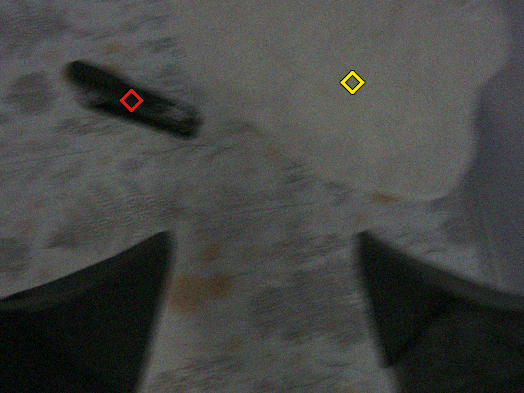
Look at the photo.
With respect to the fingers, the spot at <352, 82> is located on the right.
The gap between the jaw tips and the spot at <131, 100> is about 29.0 centimetres.
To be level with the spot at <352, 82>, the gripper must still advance 28.3 centimetres.
